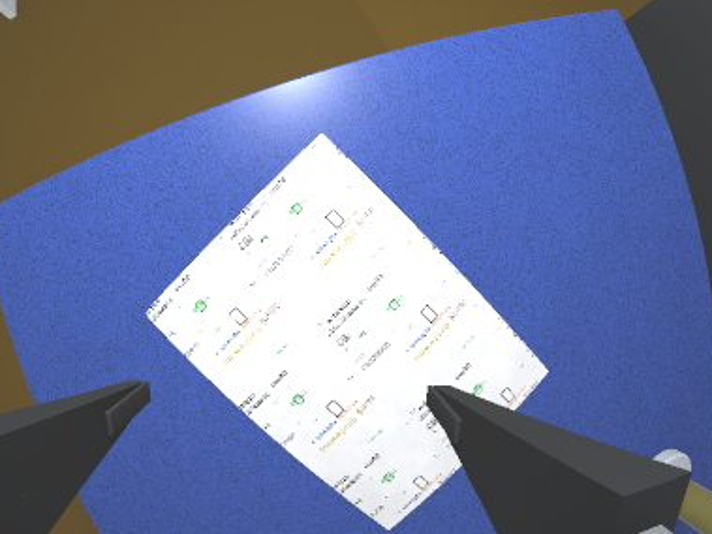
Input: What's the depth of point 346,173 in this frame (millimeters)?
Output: 349 mm
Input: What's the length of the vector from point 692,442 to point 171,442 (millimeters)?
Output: 597 mm
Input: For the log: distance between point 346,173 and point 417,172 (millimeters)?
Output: 60 mm
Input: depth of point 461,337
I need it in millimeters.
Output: 365 mm
